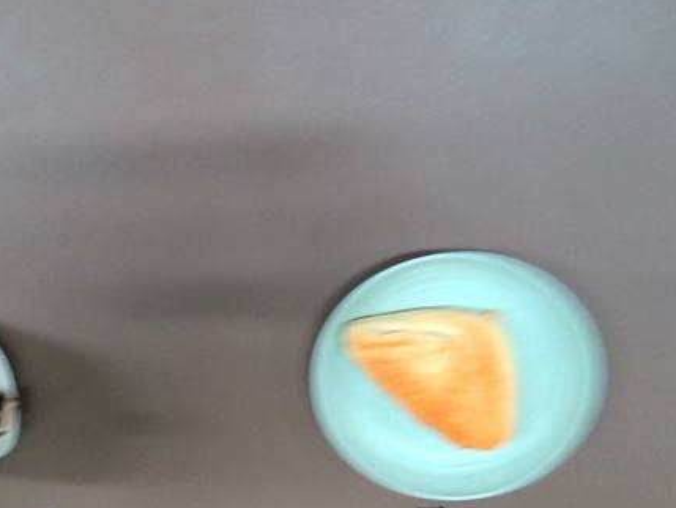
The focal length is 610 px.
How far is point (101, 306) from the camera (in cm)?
49.0
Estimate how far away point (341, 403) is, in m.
0.469
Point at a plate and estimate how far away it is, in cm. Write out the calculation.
Position in the image: (560, 355)
Endpoints: (309, 375), (605, 375)
Size in the image = 605 - 309 = 296 px
Actual size ≈ 21.9 cm
Distance from the camera = focal length * actual size / size in the image = 610 * 21.9 / 296 = 45.1 cm
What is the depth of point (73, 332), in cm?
50.2
